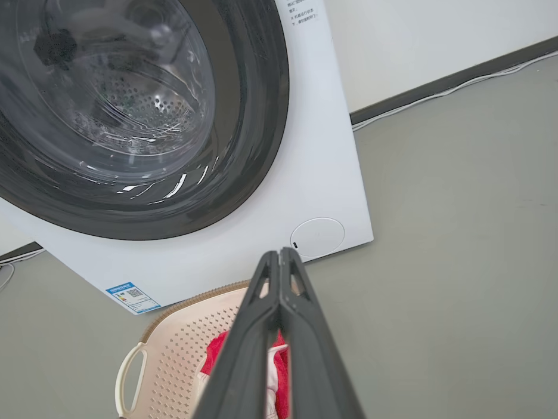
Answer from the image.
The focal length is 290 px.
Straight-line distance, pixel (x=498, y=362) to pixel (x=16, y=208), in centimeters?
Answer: Around 78.7 centimeters.
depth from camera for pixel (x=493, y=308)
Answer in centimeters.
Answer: Around 43.3 centimeters.
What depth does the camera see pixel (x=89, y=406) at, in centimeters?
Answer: Around 60.0 centimeters.
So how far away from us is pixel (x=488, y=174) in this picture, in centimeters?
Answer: Around 62.8 centimeters.
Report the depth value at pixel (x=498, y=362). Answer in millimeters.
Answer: Around 381 millimeters.
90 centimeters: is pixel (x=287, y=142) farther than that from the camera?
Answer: Nope.
